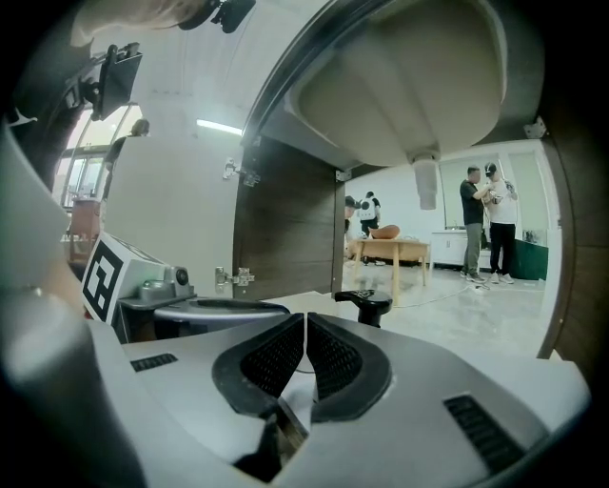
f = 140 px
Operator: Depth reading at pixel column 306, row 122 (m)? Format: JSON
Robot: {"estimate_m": 0.323}
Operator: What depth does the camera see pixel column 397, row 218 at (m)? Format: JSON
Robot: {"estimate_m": 3.320}
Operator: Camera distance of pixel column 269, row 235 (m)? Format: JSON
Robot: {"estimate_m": 0.435}
